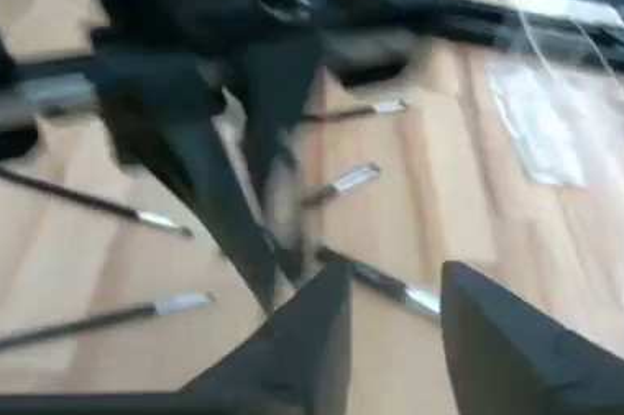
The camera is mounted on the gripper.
Tell me the distance from the camera to the dark handle at (x=140, y=312). Write numbers in words.
thirty-two centimetres
For the next grasp on the dark handle at (x=140, y=312), shift left or shift right?
left
Looking through the gripper camera, what's the vertical distance between the gripper's aim line and the dark handle at (x=140, y=312)? Write numbers in words.
down by twelve centimetres
